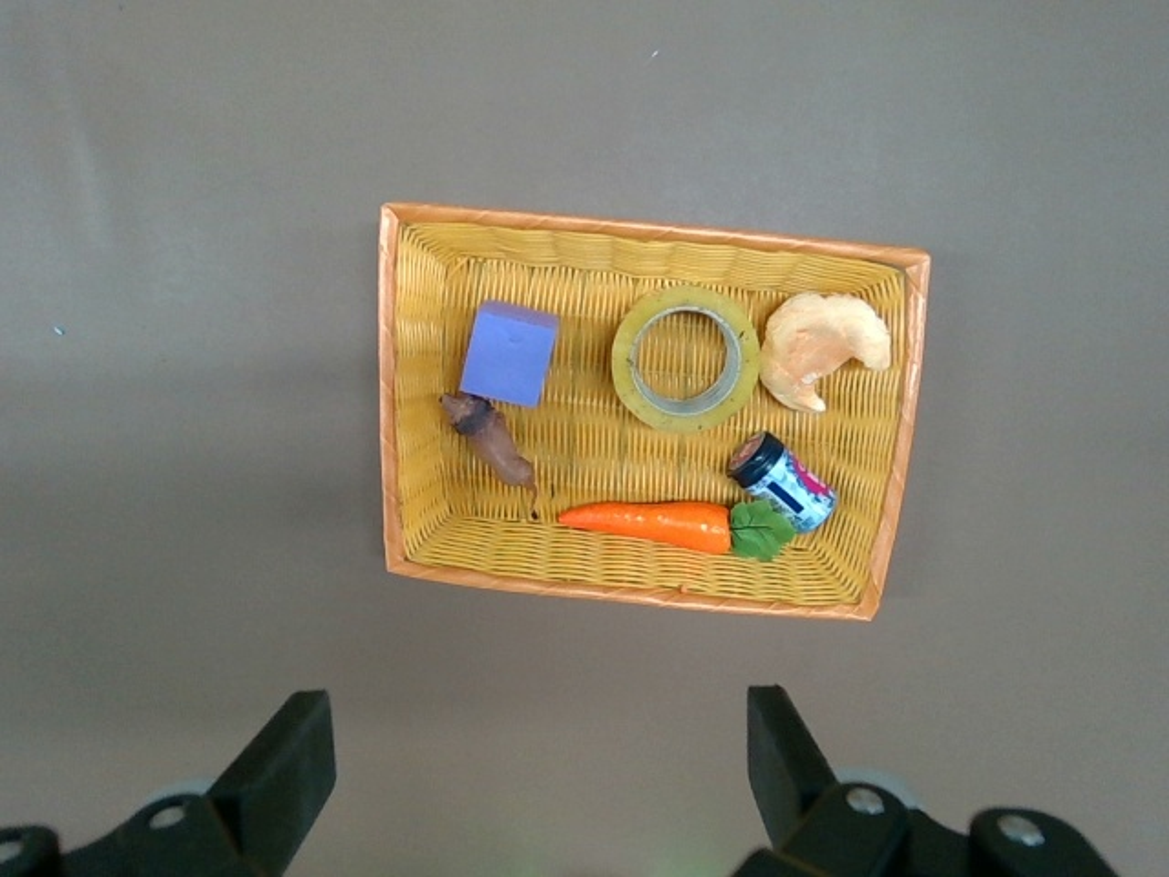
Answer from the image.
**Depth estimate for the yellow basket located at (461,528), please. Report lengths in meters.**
0.577 m.

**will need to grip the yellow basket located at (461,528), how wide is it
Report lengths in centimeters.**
37.4 cm.

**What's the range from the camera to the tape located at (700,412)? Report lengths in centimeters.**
51.5 cm.

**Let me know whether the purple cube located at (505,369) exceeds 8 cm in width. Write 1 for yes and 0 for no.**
0

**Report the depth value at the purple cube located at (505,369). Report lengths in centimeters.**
51.5 cm.

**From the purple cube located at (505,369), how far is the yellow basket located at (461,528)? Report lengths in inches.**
5.7 in.

